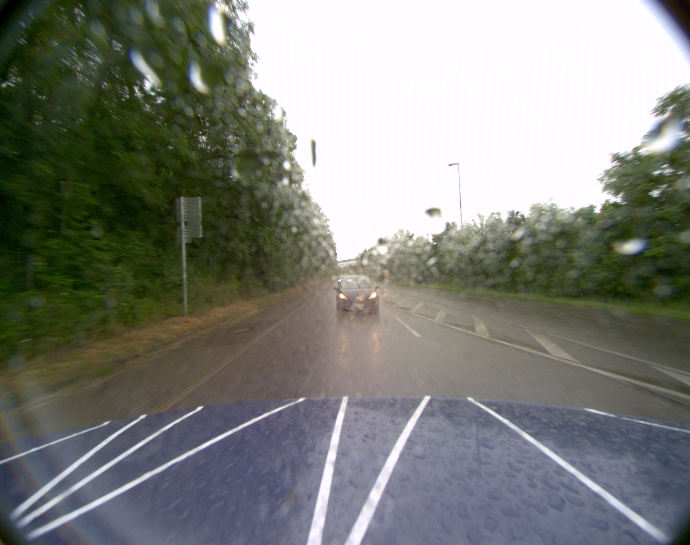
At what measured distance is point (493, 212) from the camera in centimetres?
1861

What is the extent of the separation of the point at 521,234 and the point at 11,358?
19567 mm

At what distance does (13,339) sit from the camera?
3.80m

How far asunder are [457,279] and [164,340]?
1879cm

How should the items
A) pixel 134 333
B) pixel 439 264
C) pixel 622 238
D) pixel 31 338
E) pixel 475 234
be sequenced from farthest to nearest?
pixel 439 264
pixel 475 234
pixel 622 238
pixel 134 333
pixel 31 338

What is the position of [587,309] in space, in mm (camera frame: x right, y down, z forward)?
(8732, 1223, 8768)

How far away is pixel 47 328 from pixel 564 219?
1865 centimetres

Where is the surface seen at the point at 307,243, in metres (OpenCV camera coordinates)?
(-5.03, -4.16, 31.60)

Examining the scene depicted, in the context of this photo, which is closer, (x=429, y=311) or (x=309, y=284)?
(x=429, y=311)

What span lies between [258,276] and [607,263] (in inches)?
678

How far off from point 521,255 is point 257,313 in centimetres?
1578

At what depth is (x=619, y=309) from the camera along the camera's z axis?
802 centimetres

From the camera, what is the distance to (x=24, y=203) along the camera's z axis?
427cm

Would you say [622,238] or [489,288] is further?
[489,288]

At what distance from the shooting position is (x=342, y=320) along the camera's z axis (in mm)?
8782

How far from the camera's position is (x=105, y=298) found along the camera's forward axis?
18.3 ft

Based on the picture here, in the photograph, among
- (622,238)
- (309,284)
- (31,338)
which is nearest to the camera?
(31,338)

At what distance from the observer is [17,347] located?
4003 mm

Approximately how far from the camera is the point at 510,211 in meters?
14.8

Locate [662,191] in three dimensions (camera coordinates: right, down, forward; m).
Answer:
(10.23, -2.69, 7.84)

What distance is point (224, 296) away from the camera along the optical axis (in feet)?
36.3

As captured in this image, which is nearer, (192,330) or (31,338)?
(31,338)

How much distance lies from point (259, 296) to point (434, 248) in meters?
21.1
